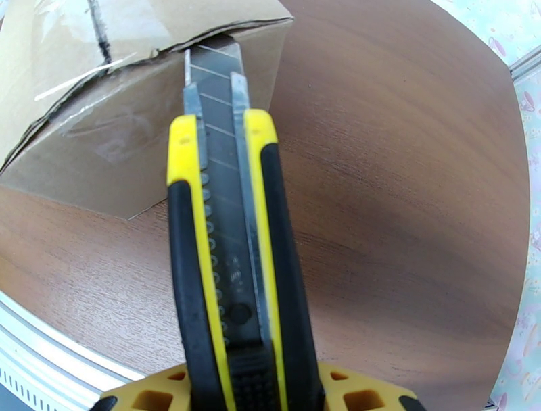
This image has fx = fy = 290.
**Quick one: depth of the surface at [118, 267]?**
~219 mm

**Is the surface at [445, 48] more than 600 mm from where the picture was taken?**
no

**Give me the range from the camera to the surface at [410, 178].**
~262 mm

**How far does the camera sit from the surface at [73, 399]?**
~197 mm

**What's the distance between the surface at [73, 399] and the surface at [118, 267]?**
~163 mm

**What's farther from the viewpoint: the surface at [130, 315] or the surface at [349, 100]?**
the surface at [349, 100]

